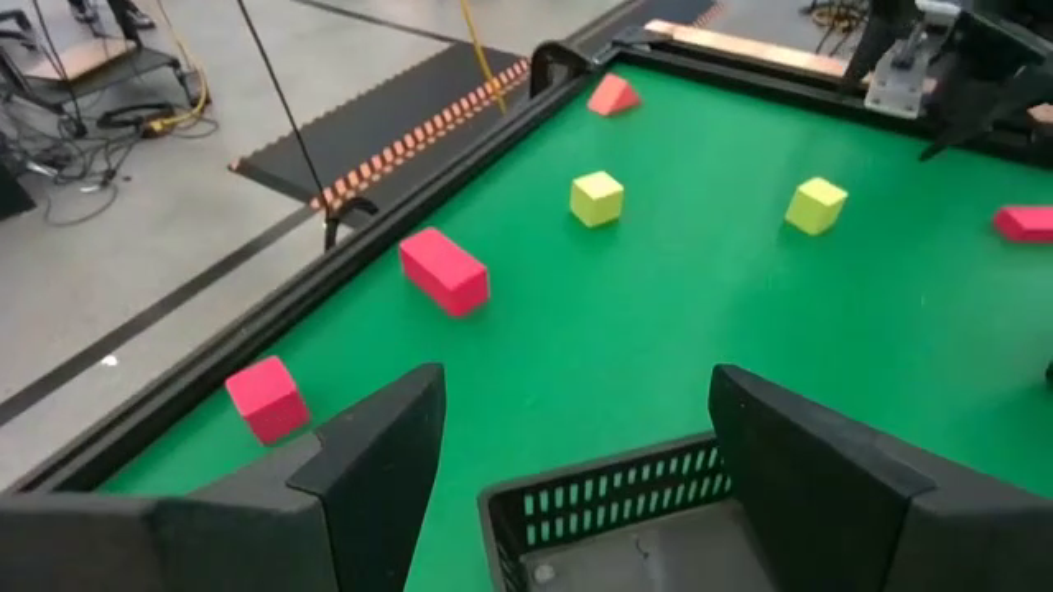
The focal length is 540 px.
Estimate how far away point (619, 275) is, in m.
0.396
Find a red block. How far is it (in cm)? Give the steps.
Position in the image: (445, 270)
Edges: (407, 238), (482, 303)
Size in the image = √((482 - 407)² + (303 - 238)²) = 99 px
Actual size ≈ 7.1 cm
Distance = focal length · actual size / size in the image = 540 · 7.1 / 99 = 38.7 cm
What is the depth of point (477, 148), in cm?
48.9
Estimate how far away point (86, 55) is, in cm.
224.9
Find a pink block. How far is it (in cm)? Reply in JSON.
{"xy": [260, 387], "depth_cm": 28.9}
